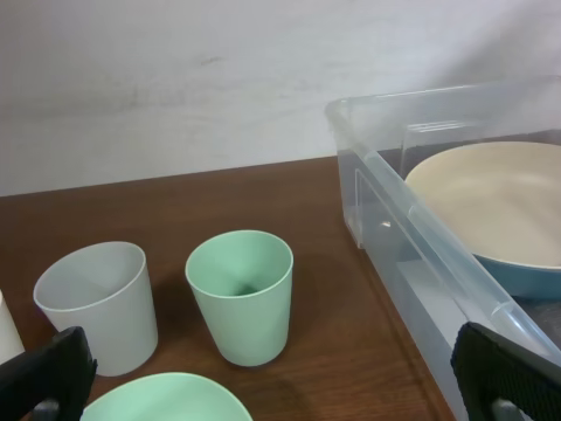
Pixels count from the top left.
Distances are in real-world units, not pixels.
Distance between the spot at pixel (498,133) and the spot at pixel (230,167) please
around 0.388 meters
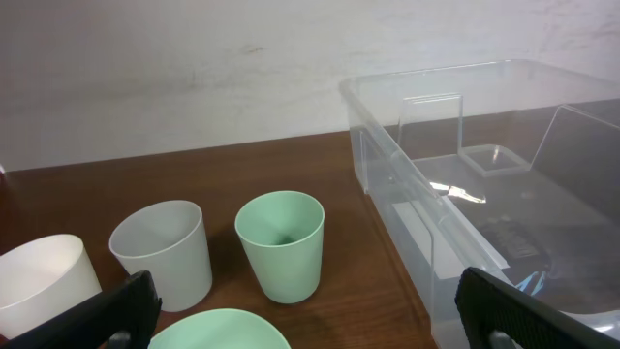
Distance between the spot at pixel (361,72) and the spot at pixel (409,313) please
around 0.443 meters
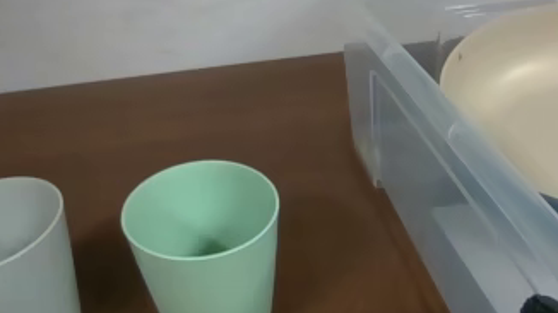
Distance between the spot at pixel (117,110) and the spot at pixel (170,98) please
around 0.054 meters
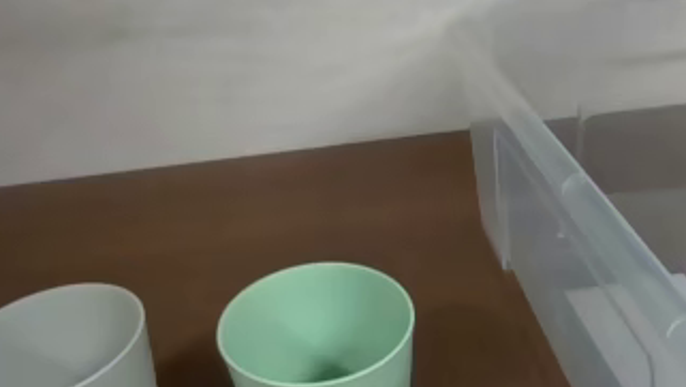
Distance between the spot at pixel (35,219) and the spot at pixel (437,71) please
around 0.357 meters
